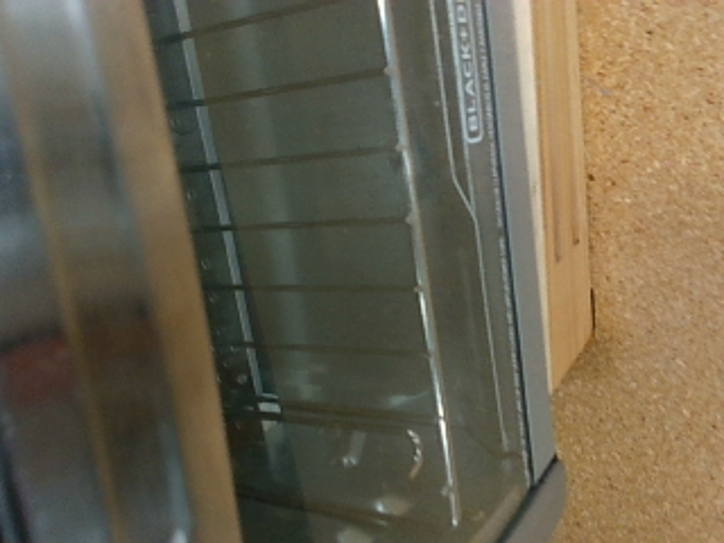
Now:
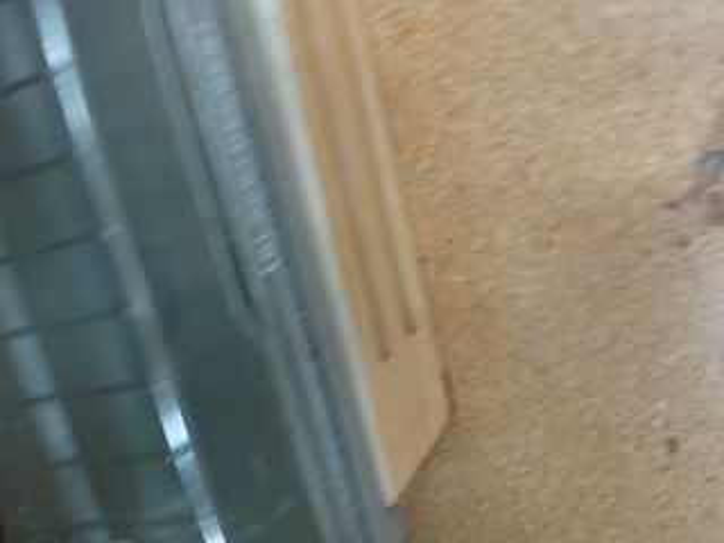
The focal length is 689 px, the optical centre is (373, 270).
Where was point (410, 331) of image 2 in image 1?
[574, 243]
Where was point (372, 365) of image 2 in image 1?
[549, 261]
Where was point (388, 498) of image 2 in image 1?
[548, 387]
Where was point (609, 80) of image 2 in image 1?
out of view
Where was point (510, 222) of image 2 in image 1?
[692, 147]
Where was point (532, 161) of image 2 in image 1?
out of view
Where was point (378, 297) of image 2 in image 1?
[558, 200]
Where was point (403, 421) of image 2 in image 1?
[562, 324]
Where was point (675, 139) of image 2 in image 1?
out of view
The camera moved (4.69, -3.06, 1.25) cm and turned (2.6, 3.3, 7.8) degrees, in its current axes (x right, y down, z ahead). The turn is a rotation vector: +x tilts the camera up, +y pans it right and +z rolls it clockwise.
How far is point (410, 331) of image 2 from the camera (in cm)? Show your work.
Same point in image 1: (574, 243)
Lens distortion: small
Without the rotation = (574, 243) rotated by (-2.6, -3.3, -7.8) degrees = (528, 250)
Shift in x = 528 - 410 = 118 px
Pixels from centre = 528 - 373 = 155 px
Depth = (focal length × move right - pixels from centre × move ahead) / shift = (689 × 4.69 - 155 × 1.25) / 118 = (3231.41 - 193.75) / 118 = 3037.66 / 118 = 25.7 cm
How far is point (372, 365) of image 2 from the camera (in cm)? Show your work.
Same point in image 1: (549, 261)
Lens distortion: small
Without the rotation = (549, 261) rotated by (-2.6, -3.3, -7.8) degrees = (507, 271)
Shift in x = 507 - 372 = 135 px
Pixels from centre = 507 - 373 = 134 px
Depth = (focal length × move right - pixels from centre × move ahead) / shift = (689 × 4.69 - 134 × 1.25) / 135 = (3231.41 - 167.5) / 135 = 3063.91 / 135 = 22.7 cm
